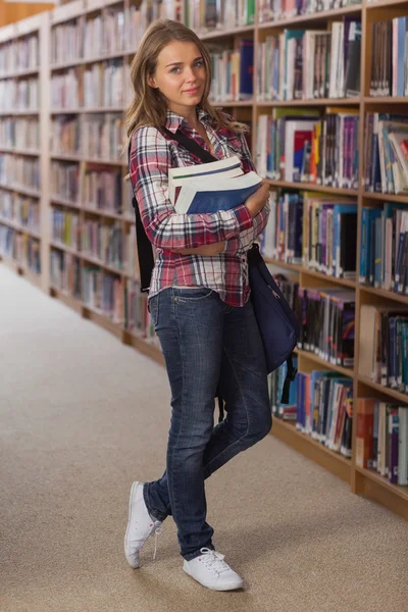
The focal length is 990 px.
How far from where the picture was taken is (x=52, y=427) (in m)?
4.51

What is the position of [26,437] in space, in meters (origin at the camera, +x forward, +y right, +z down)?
(4.36, -0.79, 0.58)

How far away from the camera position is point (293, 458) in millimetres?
4082

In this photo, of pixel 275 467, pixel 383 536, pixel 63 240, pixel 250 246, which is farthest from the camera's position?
pixel 63 240

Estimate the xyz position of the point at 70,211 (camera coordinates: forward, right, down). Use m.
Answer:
(7.96, -1.08, -0.76)

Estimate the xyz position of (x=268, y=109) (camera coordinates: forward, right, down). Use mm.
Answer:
(4434, 291, -883)

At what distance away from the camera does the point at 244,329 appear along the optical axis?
2682 mm

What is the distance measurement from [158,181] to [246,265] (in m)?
0.37

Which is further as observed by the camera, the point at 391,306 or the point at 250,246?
the point at 391,306

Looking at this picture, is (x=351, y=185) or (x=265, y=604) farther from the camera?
(x=351, y=185)

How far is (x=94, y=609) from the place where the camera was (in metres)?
2.70

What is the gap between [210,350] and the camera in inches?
101

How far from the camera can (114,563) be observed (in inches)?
118

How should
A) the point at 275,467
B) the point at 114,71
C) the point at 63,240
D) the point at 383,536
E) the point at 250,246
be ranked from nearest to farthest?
the point at 250,246 → the point at 383,536 → the point at 275,467 → the point at 114,71 → the point at 63,240

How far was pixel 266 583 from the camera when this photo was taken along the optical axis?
9.37 ft

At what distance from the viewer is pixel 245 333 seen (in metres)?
2.68

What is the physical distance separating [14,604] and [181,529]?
1.66 ft

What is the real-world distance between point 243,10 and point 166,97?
216cm

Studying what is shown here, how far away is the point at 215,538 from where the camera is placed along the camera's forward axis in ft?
10.5

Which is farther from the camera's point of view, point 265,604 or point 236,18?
point 236,18

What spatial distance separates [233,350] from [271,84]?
76.5 inches

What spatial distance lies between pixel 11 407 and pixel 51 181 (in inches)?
150

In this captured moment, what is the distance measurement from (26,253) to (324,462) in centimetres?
575
